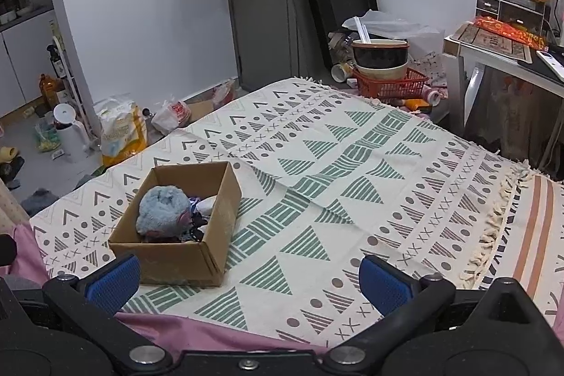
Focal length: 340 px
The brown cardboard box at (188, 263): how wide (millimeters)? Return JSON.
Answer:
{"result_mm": 173}
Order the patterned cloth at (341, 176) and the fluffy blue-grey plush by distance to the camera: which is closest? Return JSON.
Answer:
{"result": "fluffy blue-grey plush"}
